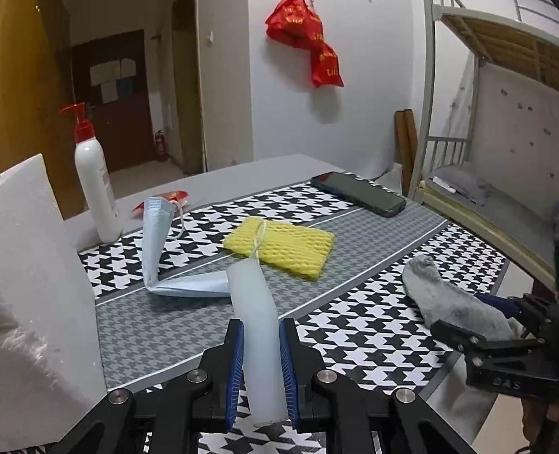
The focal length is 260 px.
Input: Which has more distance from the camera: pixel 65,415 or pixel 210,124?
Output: Pixel 210,124 is farther.
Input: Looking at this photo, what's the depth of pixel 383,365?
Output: It's roughly 0.169 metres from the lens.
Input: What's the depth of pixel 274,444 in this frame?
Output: Roughly 0.119 metres.
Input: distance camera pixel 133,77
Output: 2.718 metres.
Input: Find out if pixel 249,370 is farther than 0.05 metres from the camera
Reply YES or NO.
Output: YES
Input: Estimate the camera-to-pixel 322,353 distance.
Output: 0.181 metres.
